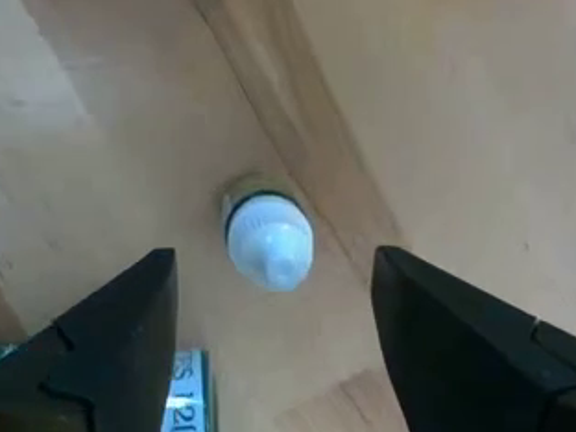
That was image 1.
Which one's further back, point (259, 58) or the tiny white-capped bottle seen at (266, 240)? Point (259, 58)
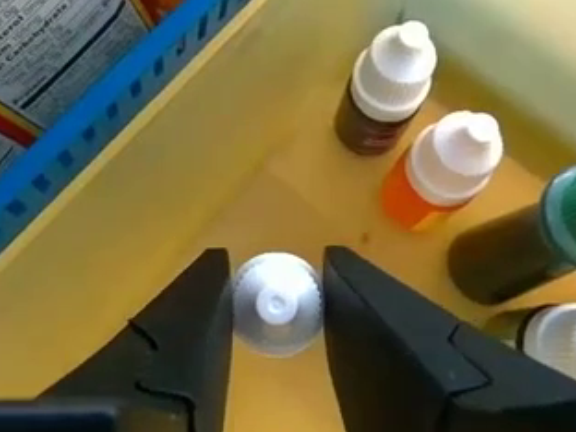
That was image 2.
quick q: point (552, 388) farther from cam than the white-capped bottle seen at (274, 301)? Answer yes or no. No
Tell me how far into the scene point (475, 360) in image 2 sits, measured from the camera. 6.8 centimeters
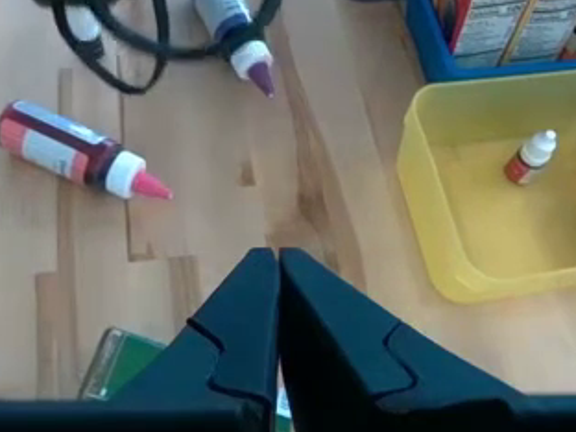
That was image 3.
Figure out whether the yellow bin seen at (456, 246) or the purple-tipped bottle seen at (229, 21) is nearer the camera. The yellow bin
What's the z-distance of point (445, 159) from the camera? 42.4 centimeters
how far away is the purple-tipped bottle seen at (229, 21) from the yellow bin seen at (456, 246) 21.7 centimeters
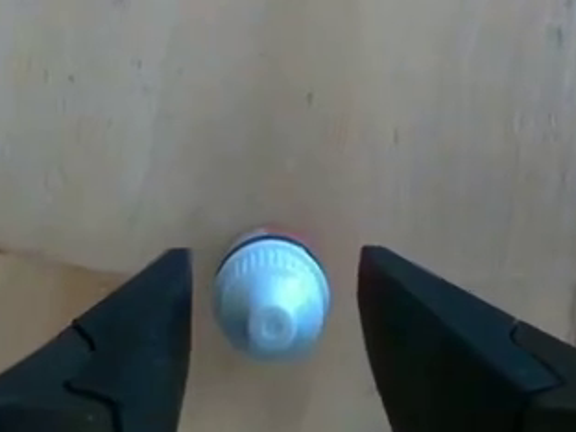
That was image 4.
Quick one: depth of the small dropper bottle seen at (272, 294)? 9.8 centimeters
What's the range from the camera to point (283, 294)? 9.8 centimeters
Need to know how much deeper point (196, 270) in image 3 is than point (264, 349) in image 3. 30.2 centimeters
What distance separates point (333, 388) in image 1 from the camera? 17.2 centimeters
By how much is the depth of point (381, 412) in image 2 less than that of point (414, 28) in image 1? 7.2 centimeters
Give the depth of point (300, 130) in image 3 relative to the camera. 42.0 centimeters
